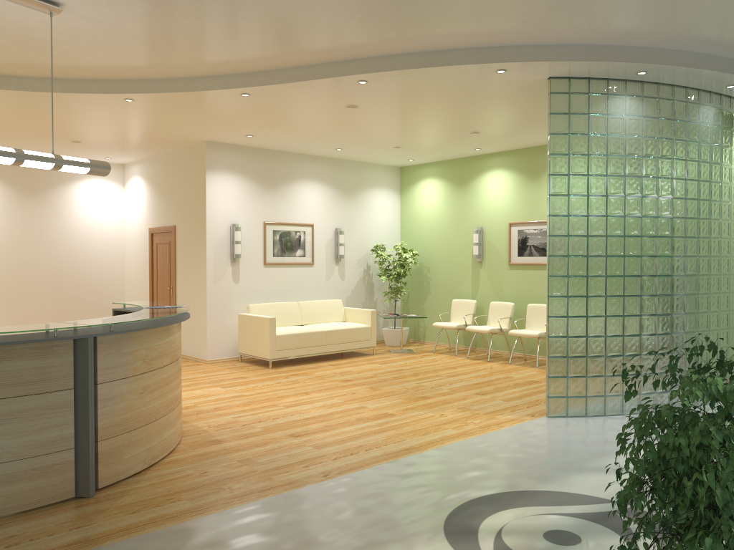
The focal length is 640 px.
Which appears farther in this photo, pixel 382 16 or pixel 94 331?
pixel 382 16

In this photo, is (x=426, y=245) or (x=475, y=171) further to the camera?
(x=426, y=245)

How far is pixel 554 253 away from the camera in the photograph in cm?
626

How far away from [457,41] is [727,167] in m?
3.53

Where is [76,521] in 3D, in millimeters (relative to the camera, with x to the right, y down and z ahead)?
(-1735, 1474, 3795)

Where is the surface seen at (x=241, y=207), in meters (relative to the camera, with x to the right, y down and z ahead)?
(-1.95, -1.06, 9.93)

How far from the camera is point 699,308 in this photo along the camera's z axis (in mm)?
6737

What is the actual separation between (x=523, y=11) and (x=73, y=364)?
416cm

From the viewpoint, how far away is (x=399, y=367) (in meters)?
9.21

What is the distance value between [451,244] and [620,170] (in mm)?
5111

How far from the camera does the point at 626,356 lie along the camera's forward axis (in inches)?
251

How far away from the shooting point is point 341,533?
3.63 meters

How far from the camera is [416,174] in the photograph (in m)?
11.9

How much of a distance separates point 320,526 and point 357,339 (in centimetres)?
647

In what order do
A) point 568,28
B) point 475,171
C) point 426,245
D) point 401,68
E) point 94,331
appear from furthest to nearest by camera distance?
point 426,245, point 475,171, point 401,68, point 568,28, point 94,331

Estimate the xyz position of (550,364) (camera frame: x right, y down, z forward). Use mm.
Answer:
(1818, 882, 6285)

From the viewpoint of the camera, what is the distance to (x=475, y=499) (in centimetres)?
415

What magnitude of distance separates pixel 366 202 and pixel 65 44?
6.60 m

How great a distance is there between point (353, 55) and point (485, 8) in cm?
153

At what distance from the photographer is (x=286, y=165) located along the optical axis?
1048cm

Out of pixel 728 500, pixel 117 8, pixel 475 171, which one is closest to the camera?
pixel 728 500

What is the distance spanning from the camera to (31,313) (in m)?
10.9

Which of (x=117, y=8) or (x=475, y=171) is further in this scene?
(x=475, y=171)
